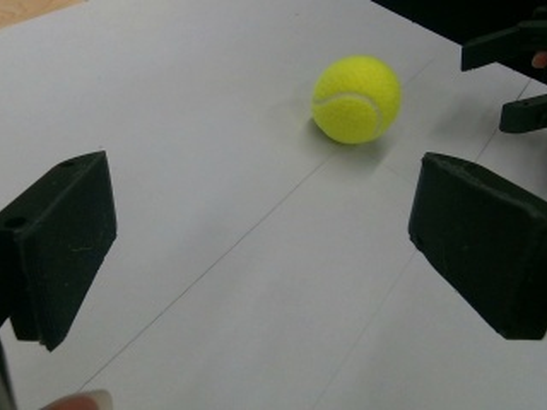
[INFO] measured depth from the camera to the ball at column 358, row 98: 27 cm
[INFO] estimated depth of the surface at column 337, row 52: 40 cm
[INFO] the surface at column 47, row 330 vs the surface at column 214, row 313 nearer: the surface at column 47, row 330
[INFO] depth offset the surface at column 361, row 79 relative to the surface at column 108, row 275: 6 cm
